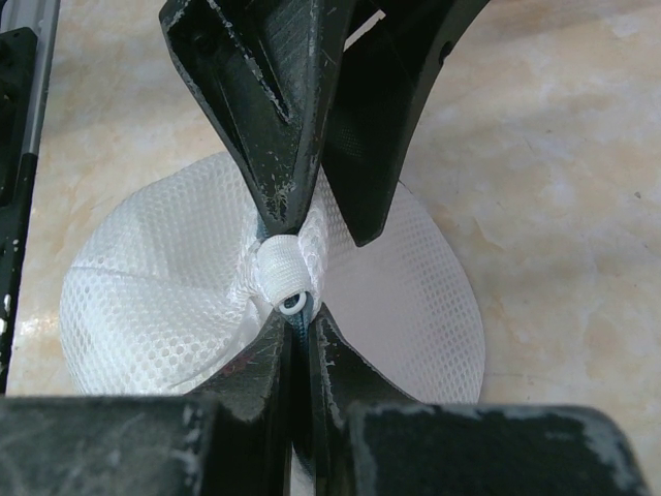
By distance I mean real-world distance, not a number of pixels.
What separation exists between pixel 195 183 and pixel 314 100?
3.59 inches

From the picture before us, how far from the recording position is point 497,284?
25.1cm

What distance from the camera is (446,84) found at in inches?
12.43

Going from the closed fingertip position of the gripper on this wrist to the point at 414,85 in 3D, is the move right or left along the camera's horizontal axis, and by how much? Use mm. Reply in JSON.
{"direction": "right", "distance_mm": 40}

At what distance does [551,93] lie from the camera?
11.78 inches

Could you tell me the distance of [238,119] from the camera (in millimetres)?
144

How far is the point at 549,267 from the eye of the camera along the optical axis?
0.250m

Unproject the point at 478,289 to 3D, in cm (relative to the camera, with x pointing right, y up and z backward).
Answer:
(8.2, -2.3, -25.1)

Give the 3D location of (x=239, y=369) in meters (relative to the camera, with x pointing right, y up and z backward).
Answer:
(-0.018, -0.024, -0.089)

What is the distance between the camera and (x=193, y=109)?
344 millimetres

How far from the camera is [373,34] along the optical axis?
17.8 centimetres

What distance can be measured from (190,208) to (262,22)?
8.7cm

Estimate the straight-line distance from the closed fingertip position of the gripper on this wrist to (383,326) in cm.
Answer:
5.6

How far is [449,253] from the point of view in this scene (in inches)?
9.80

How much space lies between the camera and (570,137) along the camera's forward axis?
28.3 centimetres

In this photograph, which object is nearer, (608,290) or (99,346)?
(99,346)

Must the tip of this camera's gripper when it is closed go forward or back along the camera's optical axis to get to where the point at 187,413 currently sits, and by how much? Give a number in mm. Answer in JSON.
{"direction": "back", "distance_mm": 116}

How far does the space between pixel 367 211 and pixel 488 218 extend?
12.0 centimetres

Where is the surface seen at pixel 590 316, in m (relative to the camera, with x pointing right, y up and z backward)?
(0.136, -0.036, -0.236)

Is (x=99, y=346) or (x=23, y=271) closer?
(x=99, y=346)

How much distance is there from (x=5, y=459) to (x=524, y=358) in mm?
241

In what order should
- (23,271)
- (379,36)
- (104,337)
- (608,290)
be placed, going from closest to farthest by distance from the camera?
1. (104,337)
2. (379,36)
3. (608,290)
4. (23,271)

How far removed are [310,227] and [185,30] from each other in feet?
0.251

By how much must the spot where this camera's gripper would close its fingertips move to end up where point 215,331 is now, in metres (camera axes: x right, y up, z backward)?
(-0.031, -0.007, -0.003)

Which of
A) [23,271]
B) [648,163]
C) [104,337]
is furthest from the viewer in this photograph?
[23,271]

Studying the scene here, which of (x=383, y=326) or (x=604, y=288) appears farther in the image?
(x=604, y=288)

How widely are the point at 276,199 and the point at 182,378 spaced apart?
0.214 feet
